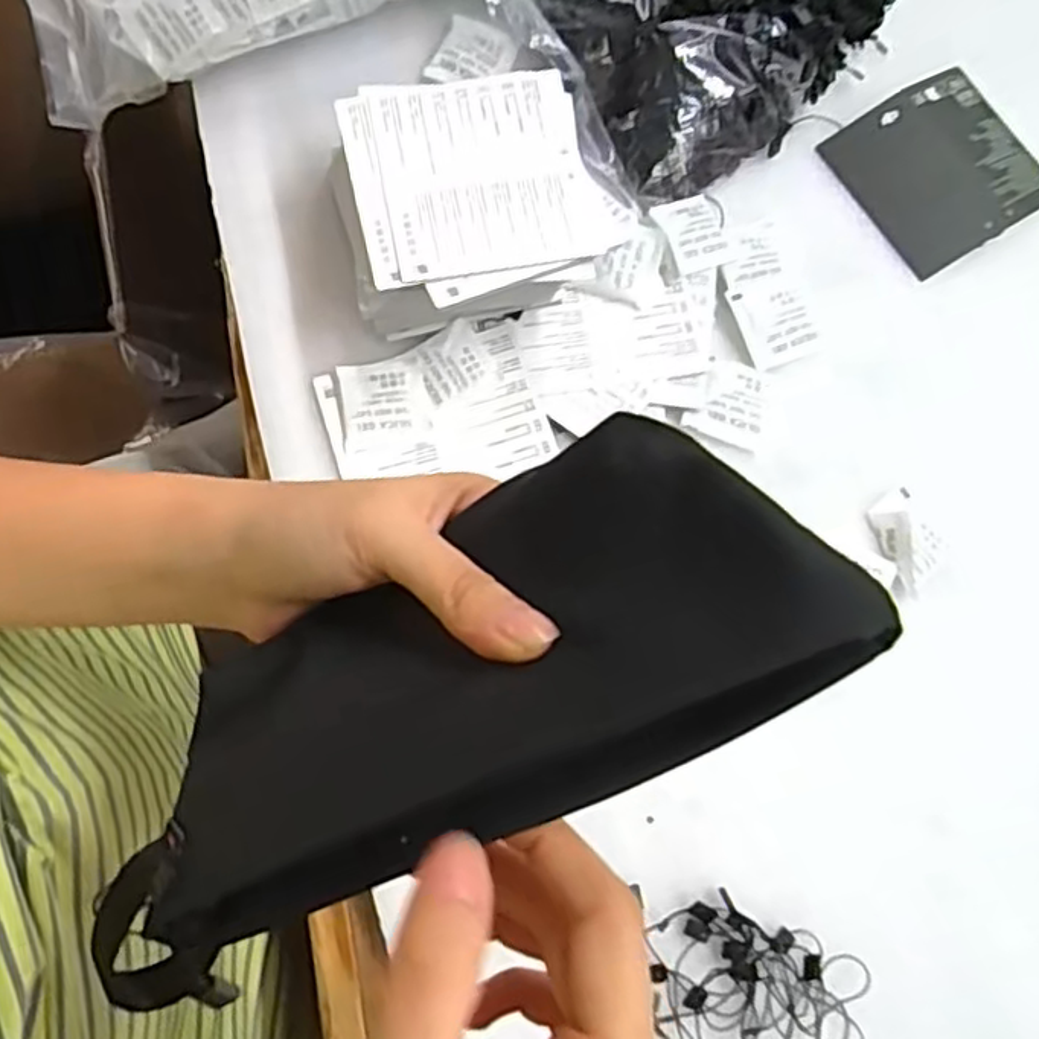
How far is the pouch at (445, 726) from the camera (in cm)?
23.1
